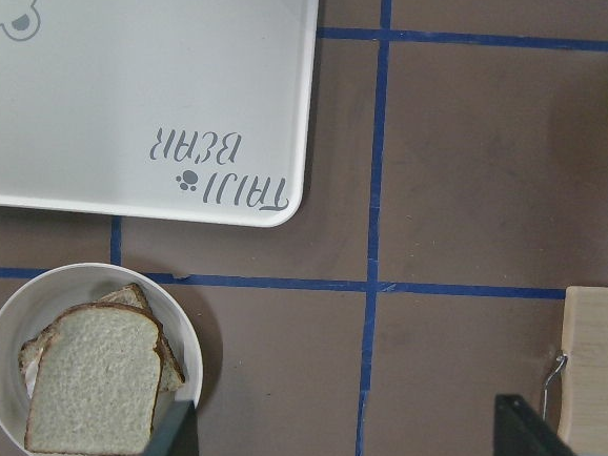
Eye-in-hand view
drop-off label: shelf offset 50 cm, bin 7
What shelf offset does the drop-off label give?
50 cm
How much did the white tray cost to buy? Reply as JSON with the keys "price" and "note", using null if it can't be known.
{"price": null, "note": "The photo can't show what the tray cost."}
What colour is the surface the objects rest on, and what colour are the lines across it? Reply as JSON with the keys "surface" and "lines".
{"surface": "brown", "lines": "blue"}
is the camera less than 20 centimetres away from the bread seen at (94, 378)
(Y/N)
N
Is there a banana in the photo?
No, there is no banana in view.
